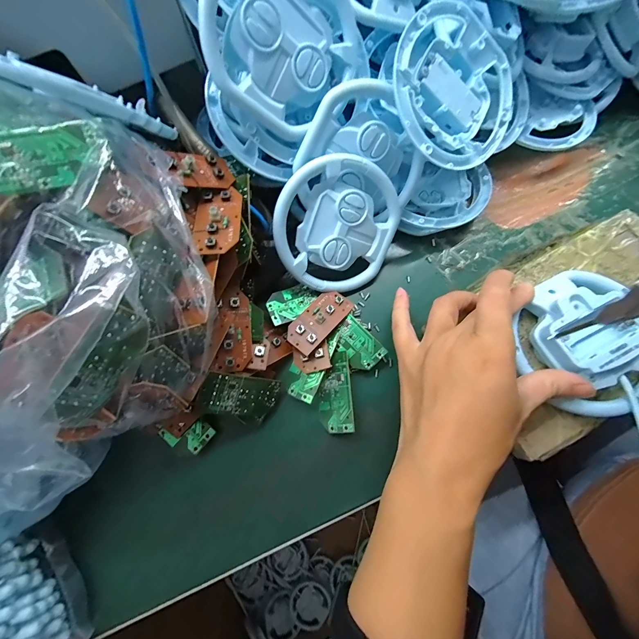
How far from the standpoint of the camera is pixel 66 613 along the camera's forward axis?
20.0 centimetres

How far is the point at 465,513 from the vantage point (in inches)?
6.18

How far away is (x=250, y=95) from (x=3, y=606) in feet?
1.161

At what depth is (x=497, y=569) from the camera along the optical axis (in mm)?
302

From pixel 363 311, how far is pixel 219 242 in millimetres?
133

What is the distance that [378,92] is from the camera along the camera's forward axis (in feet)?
0.702

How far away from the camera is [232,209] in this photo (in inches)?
8.10

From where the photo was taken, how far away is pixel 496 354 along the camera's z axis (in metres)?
0.173

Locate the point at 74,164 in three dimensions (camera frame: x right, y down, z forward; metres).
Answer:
(-0.128, -0.081, 0.160)

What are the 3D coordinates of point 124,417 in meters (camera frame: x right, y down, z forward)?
(-0.114, 0.057, 0.179)

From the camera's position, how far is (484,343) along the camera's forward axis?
17.7cm

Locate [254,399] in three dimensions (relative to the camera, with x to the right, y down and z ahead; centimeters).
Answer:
(-4.8, 5.9, 22.6)

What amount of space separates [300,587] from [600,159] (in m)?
1.018

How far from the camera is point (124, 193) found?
175 millimetres

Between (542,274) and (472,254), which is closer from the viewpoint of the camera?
(542,274)

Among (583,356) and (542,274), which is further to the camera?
(542,274)

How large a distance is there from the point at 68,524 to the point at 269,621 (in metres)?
0.800

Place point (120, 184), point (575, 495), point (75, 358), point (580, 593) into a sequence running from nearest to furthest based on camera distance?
point (75, 358), point (120, 184), point (580, 593), point (575, 495)

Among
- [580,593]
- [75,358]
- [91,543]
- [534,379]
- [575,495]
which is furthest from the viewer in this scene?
[575,495]

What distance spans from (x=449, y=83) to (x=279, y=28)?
12.7 centimetres

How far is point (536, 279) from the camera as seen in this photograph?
9.74 inches

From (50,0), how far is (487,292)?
317mm

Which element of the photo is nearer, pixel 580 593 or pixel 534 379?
pixel 534 379
